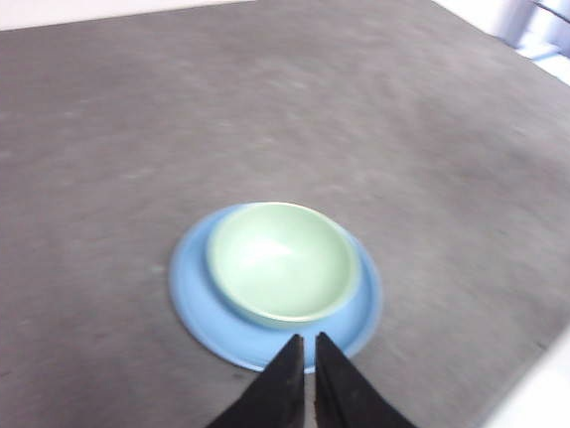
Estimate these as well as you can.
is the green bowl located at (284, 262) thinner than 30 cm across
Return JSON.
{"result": true}
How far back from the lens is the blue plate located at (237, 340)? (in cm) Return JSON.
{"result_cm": 41.0}
